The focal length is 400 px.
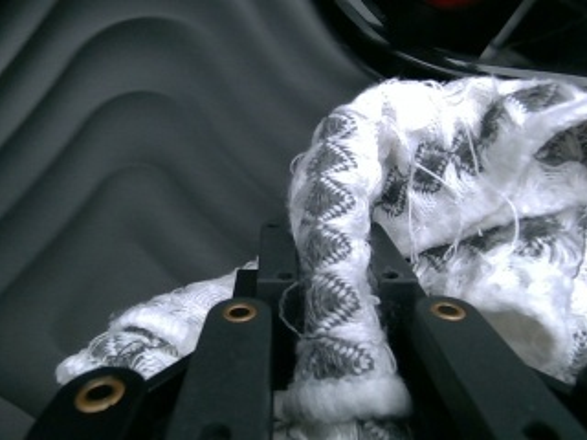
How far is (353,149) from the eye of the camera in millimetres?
90

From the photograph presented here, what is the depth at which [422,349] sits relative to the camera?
6.7 cm

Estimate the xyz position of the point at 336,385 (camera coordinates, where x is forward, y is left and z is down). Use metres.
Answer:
(0.065, -0.007, 0.027)

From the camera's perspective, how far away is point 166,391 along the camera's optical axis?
64mm

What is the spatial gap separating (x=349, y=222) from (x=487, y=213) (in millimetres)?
39

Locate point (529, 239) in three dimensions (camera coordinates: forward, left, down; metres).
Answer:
(0.096, -0.056, 0.005)

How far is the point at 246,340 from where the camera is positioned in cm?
6.4

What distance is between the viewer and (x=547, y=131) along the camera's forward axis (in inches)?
3.58

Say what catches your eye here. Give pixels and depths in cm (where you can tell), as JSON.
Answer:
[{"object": "cloth", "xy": [338, 303], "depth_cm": 7.3}, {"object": "panel", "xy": [83, 184]}]

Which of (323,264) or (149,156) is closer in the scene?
(323,264)

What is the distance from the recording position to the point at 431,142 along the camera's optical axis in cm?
9.8

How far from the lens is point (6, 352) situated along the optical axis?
0.233 m

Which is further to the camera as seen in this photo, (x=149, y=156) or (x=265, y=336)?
(x=149, y=156)

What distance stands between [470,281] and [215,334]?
6.2 centimetres

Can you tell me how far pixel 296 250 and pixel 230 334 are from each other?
1.13 inches

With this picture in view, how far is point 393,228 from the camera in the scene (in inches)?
4.21

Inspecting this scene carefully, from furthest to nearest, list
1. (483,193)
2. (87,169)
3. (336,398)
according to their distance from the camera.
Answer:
(87,169), (483,193), (336,398)

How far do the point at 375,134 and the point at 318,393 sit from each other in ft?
0.192
